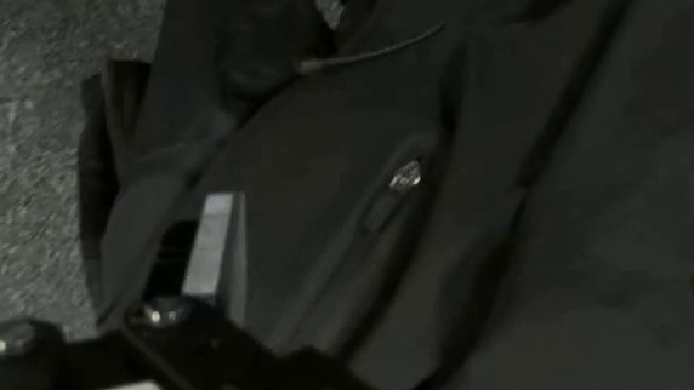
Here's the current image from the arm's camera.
Query: So how far away from us is pixel (484, 38) in this picture, in centimetres? Format: JSON
Result: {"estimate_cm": 37.3}
Query: From this vantage point, how far off is pixel (664, 388), in centimetres? Format: JSON
Result: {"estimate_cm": 32.9}
Query: How far is the black jacket at (612, 78) away from pixel (664, 388), in centimetres? Format: JSON
Result: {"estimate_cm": 12.1}
Query: As seen in the photo, which lies farther from the camera: pixel (75, 127) or pixel (613, 194)? Format: JSON
Result: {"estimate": "pixel (75, 127)"}
Query: So how far away from us is the black jacket at (612, 78) in this picture, in centimetres? Format: JSON
Result: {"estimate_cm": 33.4}
Query: What's the camera depth reading for pixel (476, 98), in centimetres? Format: JSON
Result: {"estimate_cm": 35.3}
